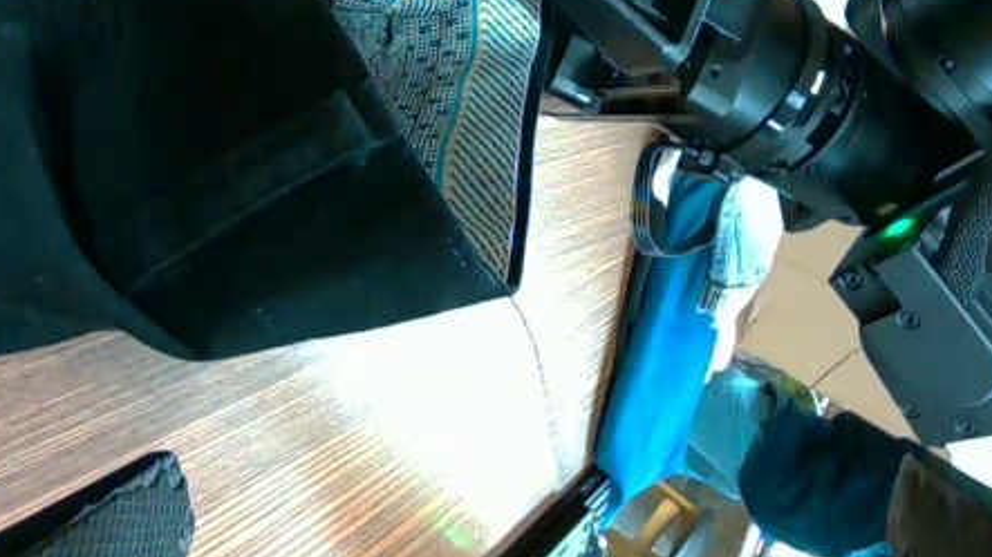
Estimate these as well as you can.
If the gripper were to line up with the black cloth at [124, 162], would it shift left or right? -> left
Moving forward 4.9 centimeters along where it's aimed, does the hand stay short of the black cloth at [124, 162]? -> yep
